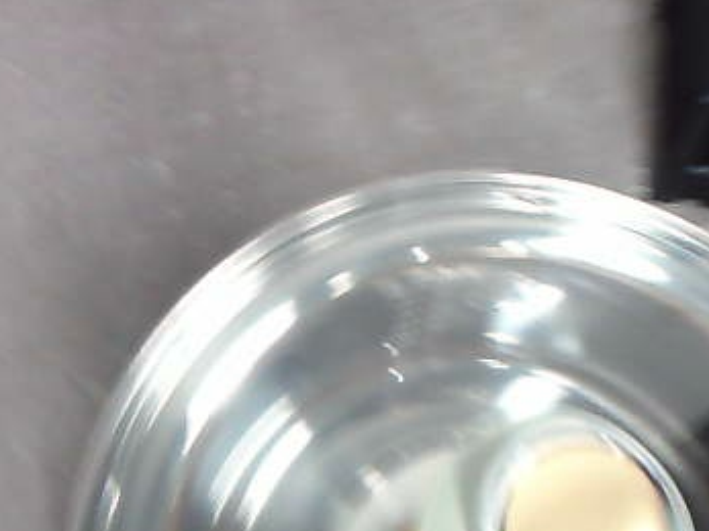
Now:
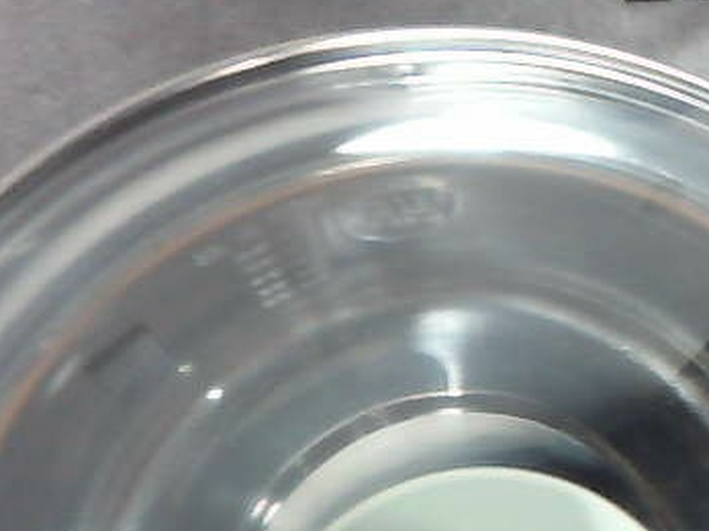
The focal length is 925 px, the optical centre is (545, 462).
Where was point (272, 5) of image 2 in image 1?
[405, 161]
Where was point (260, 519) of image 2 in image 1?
[363, 495]
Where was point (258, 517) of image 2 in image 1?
[362, 493]
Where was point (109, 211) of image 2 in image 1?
[355, 254]
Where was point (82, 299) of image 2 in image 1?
[323, 304]
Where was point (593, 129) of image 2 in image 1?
[645, 257]
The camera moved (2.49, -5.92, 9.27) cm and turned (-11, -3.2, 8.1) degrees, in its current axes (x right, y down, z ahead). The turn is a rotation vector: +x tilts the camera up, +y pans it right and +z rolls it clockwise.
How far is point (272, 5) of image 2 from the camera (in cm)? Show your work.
In image 1: (405, 161)
Lens distortion: small
Corrected for the turn = (405, 161) rotated by (11, 3.2, -8.1) degrees = (391, -25)
Disparity in x = 391 - 272 = 119 px
Pixels from centre = 391 - 545 = -154 px
Depth = (focal length * move right - pixels from centre * move ahead) / disparity = (925 * 2.49 - (-154) * 9.27) / 119 = (2303.25 - (-1427.58)) / 119 = 3730.83 / 119 = 31.4 cm
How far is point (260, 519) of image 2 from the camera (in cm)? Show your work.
In image 1: (363, 495)
Lens distortion: small
Corrected for the turn = (363, 495) rotated by (11, 3.2, -8.1) degrees = (409, 339)
Disparity in y = 339 - 519 = -180 px
Pixels from centre = 339 - 462 = -123 px
Depth = (focal length * move down - pixels from centre * move ahead) / disparity = (925 * (-5.92) - (-123) * 9.27) / (-180) = (-5476 - (-1140.21)) / (-180) = -4335.79 / (-180) = 24.1 cm
